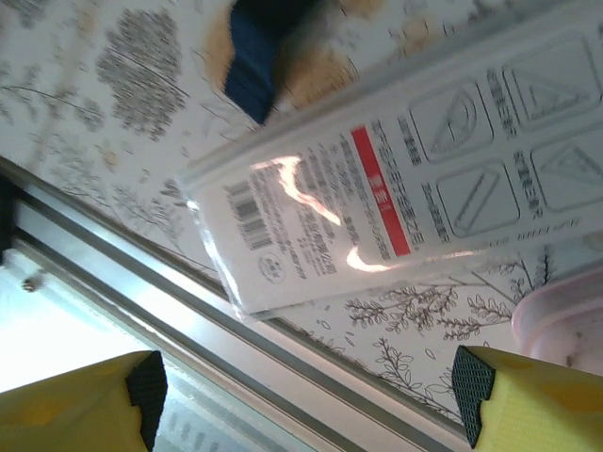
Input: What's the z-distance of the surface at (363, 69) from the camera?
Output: Roughly 14.8 cm.
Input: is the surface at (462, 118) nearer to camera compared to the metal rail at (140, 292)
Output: Yes.
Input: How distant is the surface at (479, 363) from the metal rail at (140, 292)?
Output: Roughly 20.4 cm.
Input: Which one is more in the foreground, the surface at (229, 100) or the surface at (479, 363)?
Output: The surface at (479, 363).
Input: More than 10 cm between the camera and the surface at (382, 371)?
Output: Yes.
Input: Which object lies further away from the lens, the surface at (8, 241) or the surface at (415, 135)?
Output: The surface at (8, 241).
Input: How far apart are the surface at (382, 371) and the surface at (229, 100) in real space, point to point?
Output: Roughly 14.9 cm.
